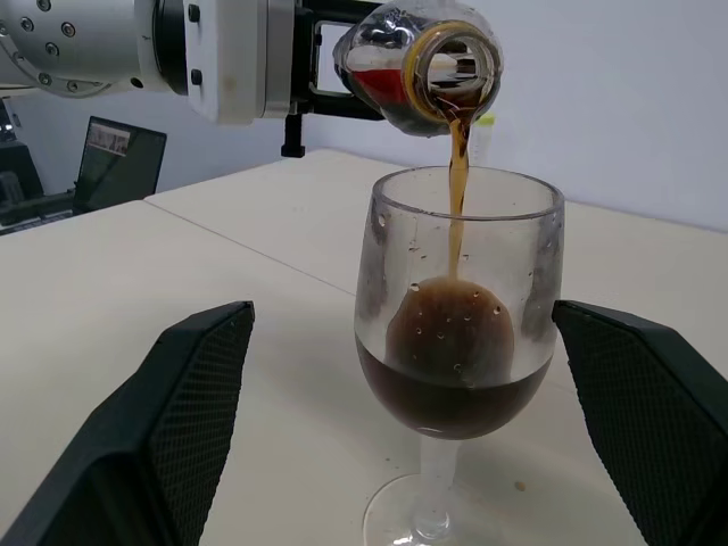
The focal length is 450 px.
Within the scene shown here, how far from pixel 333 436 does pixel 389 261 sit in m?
0.17

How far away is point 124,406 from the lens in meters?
0.06

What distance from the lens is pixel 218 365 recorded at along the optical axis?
0.08m

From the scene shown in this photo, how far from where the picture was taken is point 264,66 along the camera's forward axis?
157mm

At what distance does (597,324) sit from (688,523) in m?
0.03

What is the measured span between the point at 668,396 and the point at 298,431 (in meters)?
0.23

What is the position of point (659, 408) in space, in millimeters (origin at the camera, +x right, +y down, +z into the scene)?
(46, 21, 67)

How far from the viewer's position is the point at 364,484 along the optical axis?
0.24 m

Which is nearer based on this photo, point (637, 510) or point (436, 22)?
point (637, 510)

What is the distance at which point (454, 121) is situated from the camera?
13.7 centimetres

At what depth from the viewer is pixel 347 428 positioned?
0.896 ft

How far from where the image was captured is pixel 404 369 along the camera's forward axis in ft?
0.44

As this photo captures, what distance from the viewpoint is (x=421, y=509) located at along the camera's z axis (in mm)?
223

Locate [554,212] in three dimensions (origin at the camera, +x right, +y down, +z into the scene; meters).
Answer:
(0.055, -0.016, 0.125)

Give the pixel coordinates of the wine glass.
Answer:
(458, 341)

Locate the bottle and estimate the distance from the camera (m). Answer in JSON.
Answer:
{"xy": [416, 57], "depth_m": 0.131}

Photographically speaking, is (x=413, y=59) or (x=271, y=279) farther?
(x=271, y=279)

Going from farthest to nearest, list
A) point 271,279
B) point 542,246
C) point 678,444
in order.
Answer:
1. point 271,279
2. point 542,246
3. point 678,444
